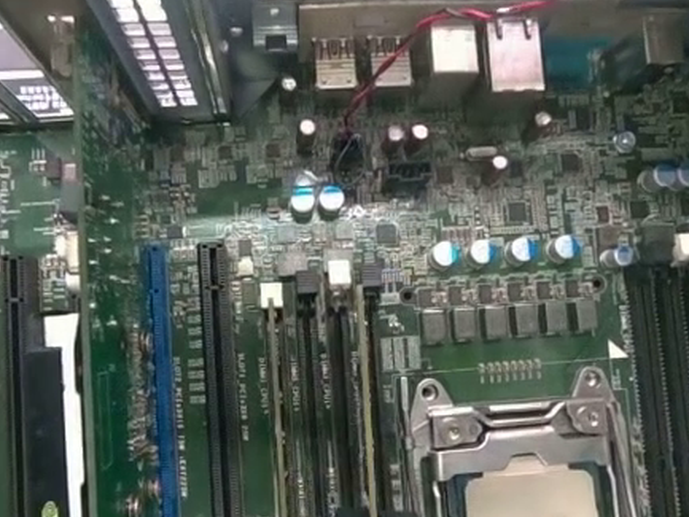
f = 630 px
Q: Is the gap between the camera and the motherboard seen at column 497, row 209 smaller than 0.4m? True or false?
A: True
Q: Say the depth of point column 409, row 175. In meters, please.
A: Its depth is about 0.208m.
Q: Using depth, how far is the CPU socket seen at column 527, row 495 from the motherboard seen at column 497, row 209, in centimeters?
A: That's roughly 9.5cm.
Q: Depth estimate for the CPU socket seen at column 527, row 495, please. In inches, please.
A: 7.8in, roughly.
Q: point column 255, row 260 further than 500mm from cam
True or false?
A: False
